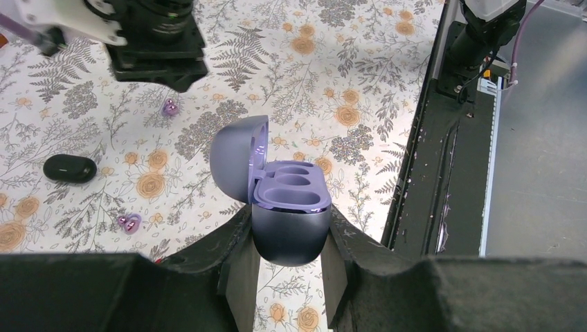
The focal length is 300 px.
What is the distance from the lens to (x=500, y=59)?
1.931 ft

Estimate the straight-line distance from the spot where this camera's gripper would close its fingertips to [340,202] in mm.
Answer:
300

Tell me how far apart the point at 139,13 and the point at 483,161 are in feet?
1.696

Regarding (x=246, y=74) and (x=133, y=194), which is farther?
(x=246, y=74)

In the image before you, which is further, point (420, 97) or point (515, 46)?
point (515, 46)

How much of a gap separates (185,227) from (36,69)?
1.269ft

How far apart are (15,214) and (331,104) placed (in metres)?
0.484

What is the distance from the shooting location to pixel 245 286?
9.3 centimetres

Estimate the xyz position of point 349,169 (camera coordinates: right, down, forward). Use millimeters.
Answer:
(84, 0, 463)

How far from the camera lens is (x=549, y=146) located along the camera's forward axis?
1.664 feet

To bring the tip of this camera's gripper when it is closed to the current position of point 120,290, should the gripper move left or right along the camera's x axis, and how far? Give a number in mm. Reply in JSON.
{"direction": "left", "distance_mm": 17}

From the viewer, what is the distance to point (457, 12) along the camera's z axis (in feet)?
2.100

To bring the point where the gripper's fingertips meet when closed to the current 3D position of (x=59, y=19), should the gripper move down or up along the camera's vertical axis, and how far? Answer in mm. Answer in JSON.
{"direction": "up", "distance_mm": 144}

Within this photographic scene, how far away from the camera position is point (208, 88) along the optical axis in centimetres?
50.5

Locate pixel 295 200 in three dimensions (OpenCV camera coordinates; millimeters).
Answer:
(0, 11, 103)

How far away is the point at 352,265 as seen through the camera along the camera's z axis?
0.070 metres

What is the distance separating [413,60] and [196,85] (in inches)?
15.99

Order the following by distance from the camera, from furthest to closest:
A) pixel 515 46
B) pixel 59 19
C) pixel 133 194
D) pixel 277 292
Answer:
pixel 515 46 > pixel 133 194 > pixel 277 292 > pixel 59 19

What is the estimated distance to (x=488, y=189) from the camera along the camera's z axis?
464 mm

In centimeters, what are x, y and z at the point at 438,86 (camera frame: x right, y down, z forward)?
(26.1, -15.0, 53.8)

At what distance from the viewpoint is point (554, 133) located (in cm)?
51.9

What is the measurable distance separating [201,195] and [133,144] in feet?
0.451

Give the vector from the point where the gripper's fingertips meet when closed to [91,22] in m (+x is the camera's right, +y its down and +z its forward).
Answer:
(-0.182, -0.151, 0.116)

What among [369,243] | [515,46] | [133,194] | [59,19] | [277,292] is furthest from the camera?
[515,46]

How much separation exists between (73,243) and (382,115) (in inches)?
19.54

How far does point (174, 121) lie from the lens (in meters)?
0.474
